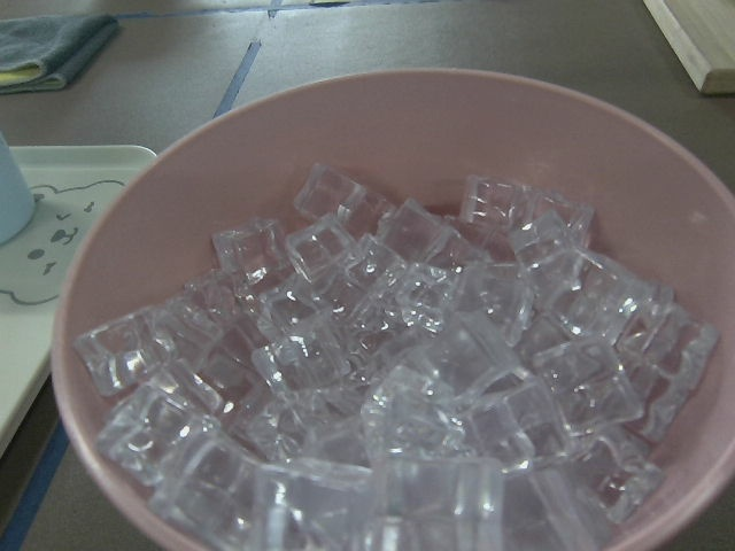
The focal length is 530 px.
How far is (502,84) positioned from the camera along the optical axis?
214 mm

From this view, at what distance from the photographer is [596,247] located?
0.21 m

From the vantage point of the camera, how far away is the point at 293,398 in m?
0.18

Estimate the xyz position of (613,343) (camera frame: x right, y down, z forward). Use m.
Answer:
(0.077, 0.020, 0.167)

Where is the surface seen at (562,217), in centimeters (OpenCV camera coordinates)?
(7.7, -2.4, 21.3)

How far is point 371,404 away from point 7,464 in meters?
0.17

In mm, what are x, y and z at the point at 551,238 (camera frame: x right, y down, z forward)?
(69, -15, 200)

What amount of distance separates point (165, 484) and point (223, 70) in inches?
15.91

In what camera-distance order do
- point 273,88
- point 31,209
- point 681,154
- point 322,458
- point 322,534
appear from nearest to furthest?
point 322,534 < point 322,458 < point 681,154 < point 31,209 < point 273,88

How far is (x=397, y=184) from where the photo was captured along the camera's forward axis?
245 millimetres

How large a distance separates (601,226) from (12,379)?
27.2 cm

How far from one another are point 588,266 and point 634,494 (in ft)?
0.24

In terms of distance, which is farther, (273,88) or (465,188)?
(273,88)

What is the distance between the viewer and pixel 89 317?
161mm

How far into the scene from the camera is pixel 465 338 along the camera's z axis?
0.17m

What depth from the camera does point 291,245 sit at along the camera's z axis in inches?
8.35

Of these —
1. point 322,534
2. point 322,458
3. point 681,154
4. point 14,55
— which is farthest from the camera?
point 14,55

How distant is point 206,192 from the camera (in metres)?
0.21

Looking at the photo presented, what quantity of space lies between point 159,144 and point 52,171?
0.241 ft

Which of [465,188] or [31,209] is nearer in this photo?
[465,188]

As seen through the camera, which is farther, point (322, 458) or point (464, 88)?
point (464, 88)

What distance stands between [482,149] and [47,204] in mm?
280

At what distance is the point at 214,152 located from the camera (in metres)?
0.21
